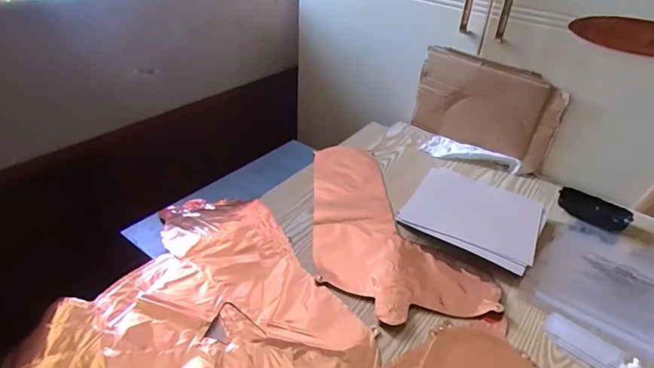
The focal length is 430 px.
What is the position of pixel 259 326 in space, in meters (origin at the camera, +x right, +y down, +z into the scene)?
(-0.082, 0.174, 0.528)

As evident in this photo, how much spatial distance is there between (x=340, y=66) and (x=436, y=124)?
1.333ft

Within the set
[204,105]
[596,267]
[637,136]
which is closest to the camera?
[596,267]

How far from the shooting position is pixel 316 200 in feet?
2.424

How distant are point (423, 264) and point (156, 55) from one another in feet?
2.760

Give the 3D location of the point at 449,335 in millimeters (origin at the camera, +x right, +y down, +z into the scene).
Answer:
(150, 186, 528)

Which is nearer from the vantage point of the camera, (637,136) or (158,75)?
(637,136)

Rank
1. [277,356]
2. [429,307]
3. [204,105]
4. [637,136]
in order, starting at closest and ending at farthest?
[277,356] → [429,307] → [637,136] → [204,105]

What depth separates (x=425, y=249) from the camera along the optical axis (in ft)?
2.119

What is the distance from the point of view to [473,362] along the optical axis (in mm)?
501

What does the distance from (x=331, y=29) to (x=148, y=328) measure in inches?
35.62

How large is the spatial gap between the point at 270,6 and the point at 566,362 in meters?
1.153

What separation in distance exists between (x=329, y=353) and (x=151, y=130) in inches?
25.14

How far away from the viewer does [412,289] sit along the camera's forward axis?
1.895 ft

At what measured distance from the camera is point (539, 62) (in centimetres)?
76.7

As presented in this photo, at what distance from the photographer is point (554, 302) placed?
1.907 ft

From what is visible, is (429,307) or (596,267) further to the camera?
(596,267)

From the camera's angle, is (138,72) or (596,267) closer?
(596,267)

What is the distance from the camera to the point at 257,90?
119.5cm

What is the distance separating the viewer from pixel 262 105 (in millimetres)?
1219

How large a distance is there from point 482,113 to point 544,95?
126mm

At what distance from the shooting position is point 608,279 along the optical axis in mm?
623

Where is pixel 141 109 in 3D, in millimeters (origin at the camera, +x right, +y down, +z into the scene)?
(-493, -197, 1146)
